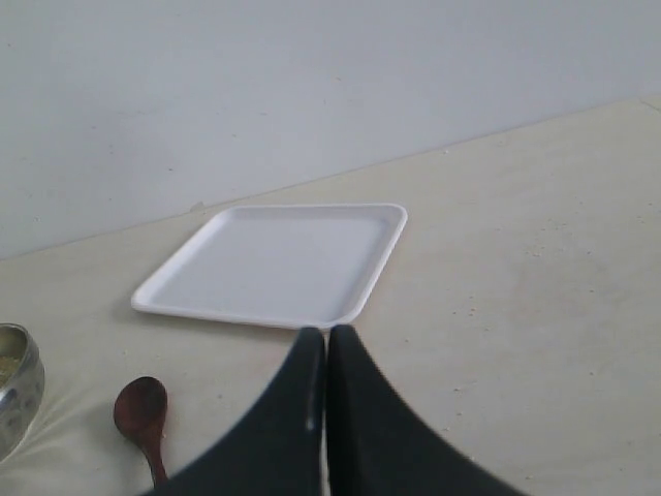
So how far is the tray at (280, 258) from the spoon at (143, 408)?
8.1 in.
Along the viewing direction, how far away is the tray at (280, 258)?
21.4 in.
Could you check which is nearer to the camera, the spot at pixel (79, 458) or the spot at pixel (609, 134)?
The spot at pixel (79, 458).
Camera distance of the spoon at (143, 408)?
15.3 in.
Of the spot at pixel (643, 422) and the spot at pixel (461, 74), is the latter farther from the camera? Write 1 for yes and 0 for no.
1
